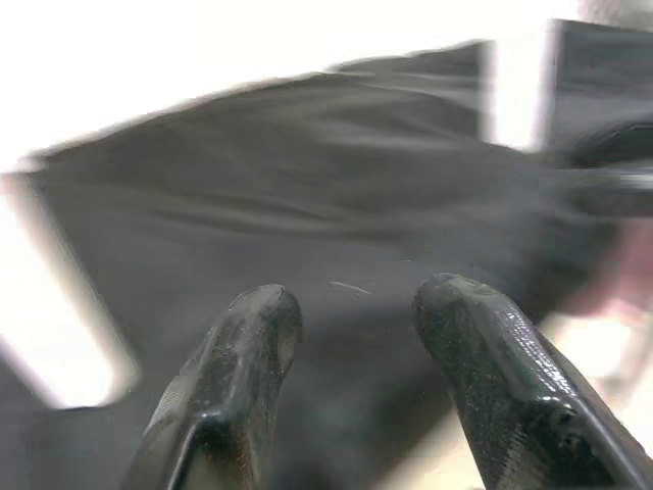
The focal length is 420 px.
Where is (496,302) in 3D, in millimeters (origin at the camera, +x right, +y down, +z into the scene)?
(31, 10, 76)

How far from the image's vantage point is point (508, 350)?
0.065m

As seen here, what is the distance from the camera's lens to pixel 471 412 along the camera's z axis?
7.4cm

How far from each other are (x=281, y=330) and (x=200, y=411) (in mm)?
30

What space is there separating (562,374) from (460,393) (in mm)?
24

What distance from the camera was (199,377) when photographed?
6.4 cm

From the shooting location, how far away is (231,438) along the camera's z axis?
6.0 centimetres

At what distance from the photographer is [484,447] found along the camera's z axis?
0.232 feet

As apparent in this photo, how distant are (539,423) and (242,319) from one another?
0.052 m

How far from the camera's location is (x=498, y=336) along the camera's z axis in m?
0.068

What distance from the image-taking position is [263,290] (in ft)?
0.314

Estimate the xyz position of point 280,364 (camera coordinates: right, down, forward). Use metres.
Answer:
(-0.010, 0.024, 0.084)

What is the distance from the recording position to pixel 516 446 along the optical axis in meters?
0.062

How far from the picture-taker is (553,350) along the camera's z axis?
67 mm

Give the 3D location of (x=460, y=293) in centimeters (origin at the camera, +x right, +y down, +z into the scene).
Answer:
(2.6, 0.9, 8.2)
